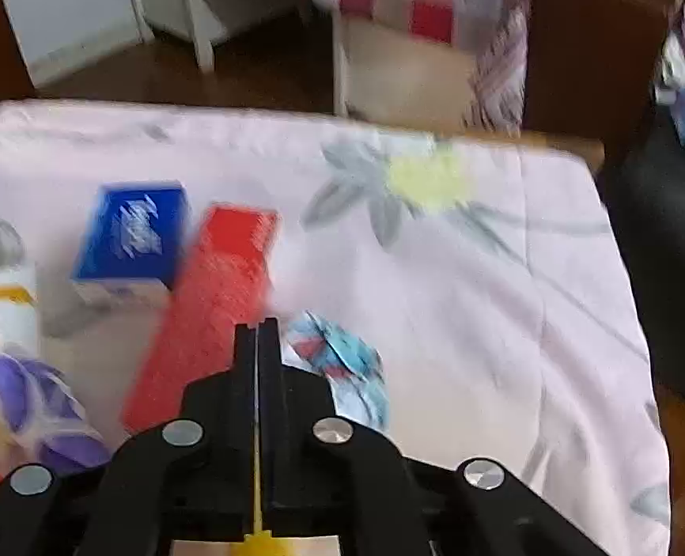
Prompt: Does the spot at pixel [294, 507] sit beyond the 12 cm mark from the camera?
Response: no

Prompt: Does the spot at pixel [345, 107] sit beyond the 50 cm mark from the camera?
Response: yes

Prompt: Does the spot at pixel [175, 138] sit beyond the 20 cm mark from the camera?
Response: yes

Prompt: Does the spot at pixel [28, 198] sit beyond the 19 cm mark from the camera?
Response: yes

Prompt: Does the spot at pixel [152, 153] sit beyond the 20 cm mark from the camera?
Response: yes

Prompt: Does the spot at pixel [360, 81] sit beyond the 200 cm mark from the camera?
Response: no

